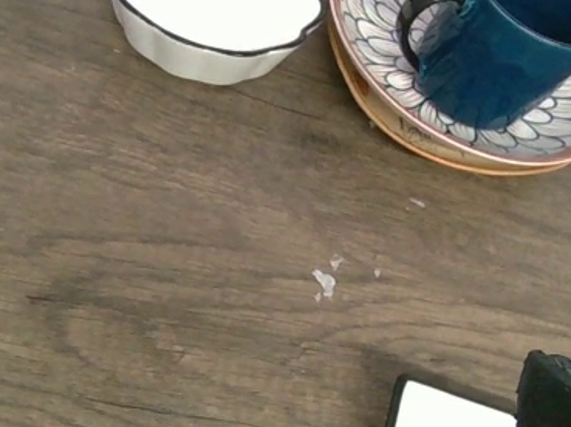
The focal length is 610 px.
If the image were rotated 180 degrees, which side would the dark blue mug be on, left or right? -> left
If an object sitting exactly at the photo's centre swapped places with the dark blue mug, which way would the dark blue mug move, left or right? -> left
